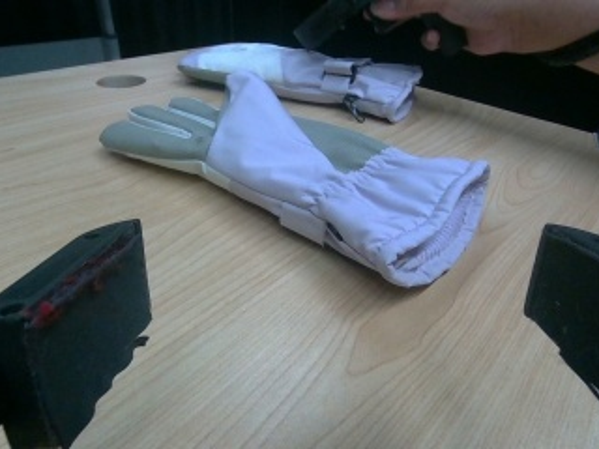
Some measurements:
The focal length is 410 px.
Seen from the camera, which is farther off, the point at 30,412 or the point at 199,152?
point at 199,152

How far apart, point to point, are the point at 219,57 and the point at 560,262 in millimeters?
393

Given the point at 560,262 and the point at 435,212, return the one closer to the camera.
point at 560,262

